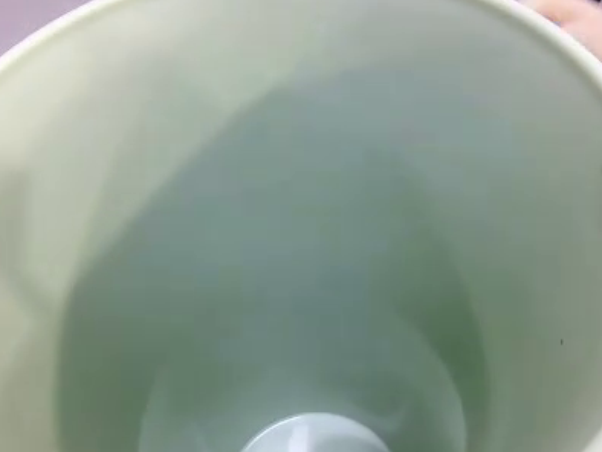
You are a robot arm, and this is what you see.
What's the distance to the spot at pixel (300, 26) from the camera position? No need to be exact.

0.10 m, roughly.

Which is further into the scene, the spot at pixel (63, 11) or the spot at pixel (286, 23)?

The spot at pixel (63, 11) lies farther out.

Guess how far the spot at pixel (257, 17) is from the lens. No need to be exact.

About 0.09 m from the camera.

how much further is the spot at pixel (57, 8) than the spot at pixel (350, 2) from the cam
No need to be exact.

Depth difference is 2.03 m.

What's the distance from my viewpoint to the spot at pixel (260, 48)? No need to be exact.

Estimated at 0.10 m.

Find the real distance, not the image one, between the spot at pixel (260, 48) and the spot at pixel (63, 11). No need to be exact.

The distance is about 2.41 m.

